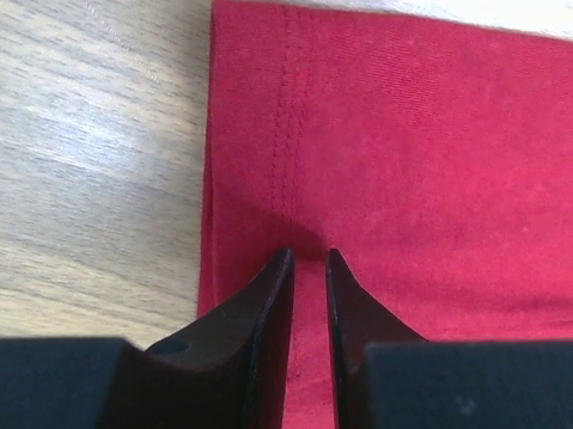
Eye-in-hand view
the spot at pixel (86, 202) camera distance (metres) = 0.141
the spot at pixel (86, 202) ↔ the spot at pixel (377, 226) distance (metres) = 0.089
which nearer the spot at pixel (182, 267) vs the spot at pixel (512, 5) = spot at pixel (512, 5)
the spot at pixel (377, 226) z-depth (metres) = 0.151
